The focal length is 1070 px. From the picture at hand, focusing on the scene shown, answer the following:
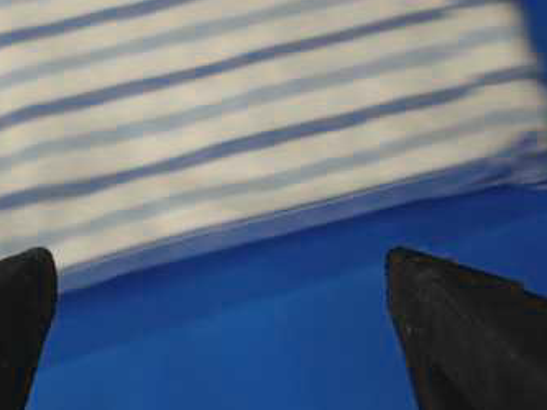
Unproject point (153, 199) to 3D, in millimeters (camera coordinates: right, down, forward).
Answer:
(-35, -2, 312)

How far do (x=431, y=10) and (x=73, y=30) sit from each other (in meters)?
0.112

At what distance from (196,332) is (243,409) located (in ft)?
0.084

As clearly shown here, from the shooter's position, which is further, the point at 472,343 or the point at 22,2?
the point at 22,2

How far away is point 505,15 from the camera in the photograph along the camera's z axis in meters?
0.339

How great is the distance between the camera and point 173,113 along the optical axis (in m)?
0.323

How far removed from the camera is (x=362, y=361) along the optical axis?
0.298m

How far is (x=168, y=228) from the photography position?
30.9cm

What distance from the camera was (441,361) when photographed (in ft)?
0.437

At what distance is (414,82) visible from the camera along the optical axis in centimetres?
32.9

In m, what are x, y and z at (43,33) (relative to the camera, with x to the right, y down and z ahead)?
(-0.072, -0.054, 0.332)

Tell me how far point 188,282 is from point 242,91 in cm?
6.3

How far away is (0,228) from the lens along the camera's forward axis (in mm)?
306

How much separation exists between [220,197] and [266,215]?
0.048ft

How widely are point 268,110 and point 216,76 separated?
0.065 ft

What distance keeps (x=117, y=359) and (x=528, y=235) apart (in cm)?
12.4

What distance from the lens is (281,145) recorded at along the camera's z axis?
12.61 inches

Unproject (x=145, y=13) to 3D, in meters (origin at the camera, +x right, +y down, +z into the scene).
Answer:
(-0.040, -0.060, 0.336)

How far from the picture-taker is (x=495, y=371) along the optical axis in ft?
0.358

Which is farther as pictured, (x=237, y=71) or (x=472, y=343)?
(x=237, y=71)
